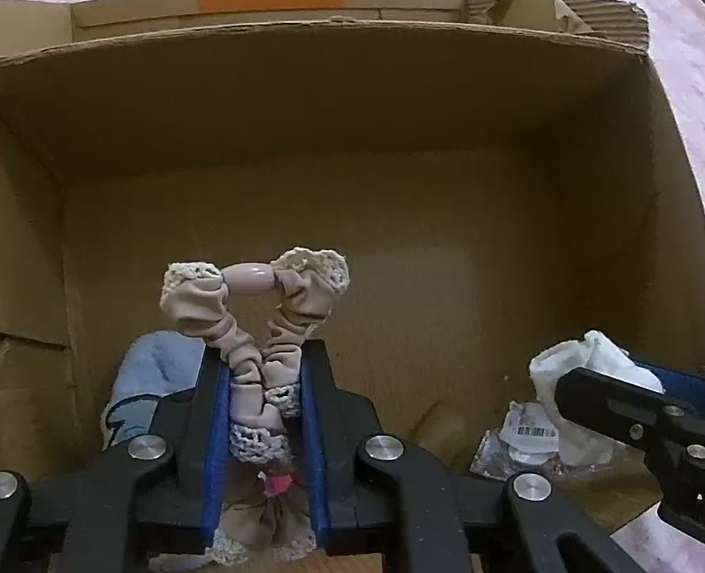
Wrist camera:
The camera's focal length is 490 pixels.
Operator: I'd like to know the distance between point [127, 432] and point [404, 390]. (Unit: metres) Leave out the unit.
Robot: 0.128
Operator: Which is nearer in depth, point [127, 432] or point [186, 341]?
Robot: point [127, 432]
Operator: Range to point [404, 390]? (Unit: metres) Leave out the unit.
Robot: 0.229
